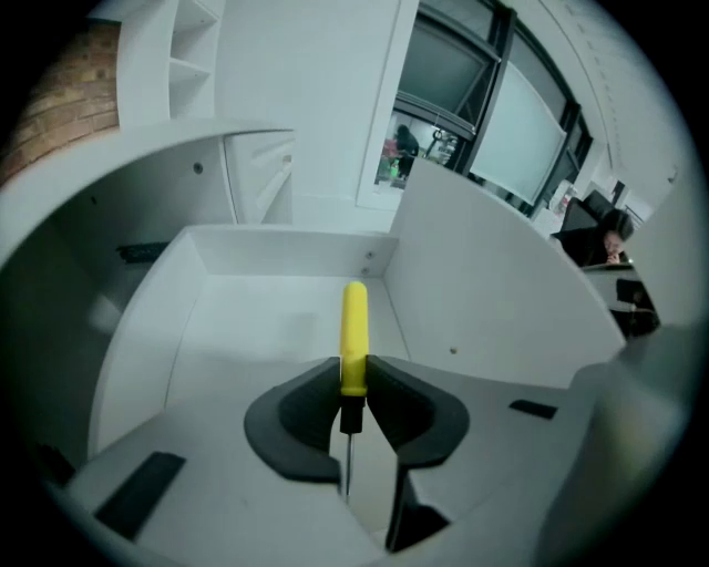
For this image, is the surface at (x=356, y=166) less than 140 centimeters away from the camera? Yes.
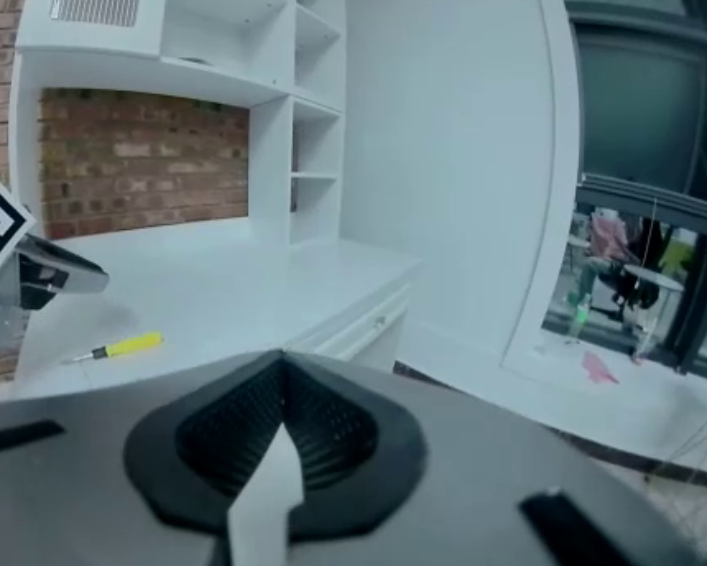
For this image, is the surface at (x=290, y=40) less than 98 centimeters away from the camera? Yes.
